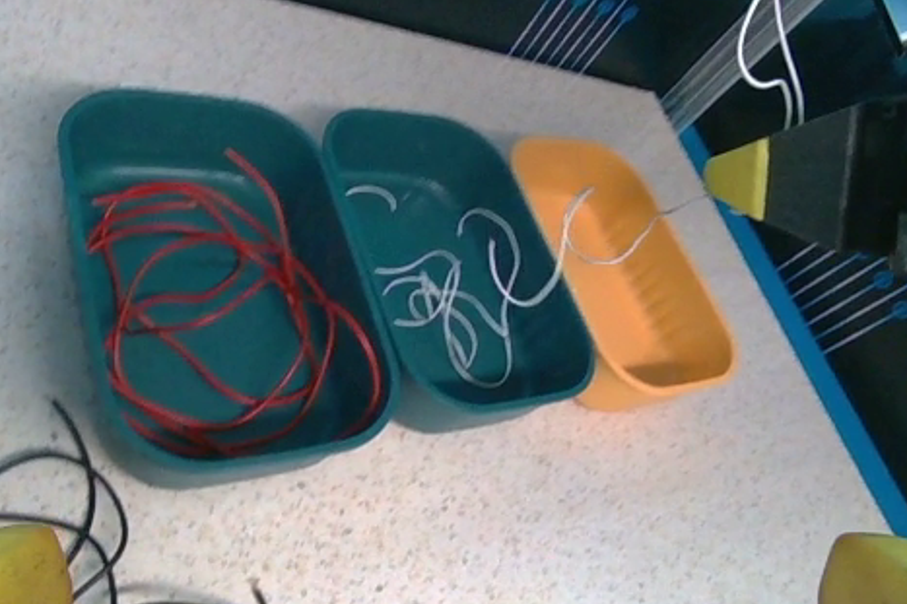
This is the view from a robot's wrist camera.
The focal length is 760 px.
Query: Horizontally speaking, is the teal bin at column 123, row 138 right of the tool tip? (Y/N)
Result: N.
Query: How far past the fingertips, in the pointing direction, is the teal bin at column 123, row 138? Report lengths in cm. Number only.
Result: 39.3
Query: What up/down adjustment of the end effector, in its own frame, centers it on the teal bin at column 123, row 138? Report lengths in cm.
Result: 5.5 down
